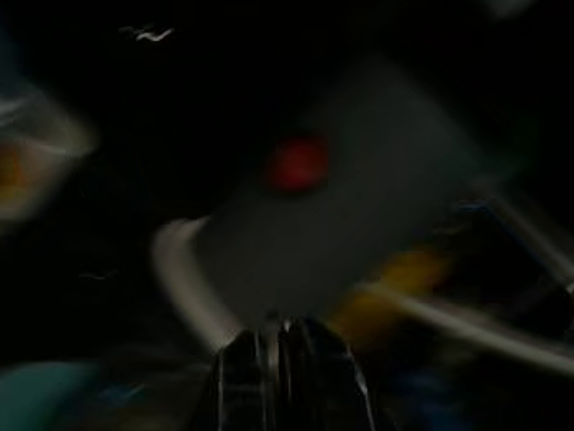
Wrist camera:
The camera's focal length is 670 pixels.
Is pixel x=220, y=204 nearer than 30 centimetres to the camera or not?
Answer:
Nope
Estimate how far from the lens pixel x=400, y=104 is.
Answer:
44.2 centimetres
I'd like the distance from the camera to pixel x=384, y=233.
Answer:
46.6 centimetres
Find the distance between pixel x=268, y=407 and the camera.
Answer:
8.0 centimetres
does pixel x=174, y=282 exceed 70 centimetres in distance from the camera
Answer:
Nope
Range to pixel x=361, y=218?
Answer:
45.7 centimetres
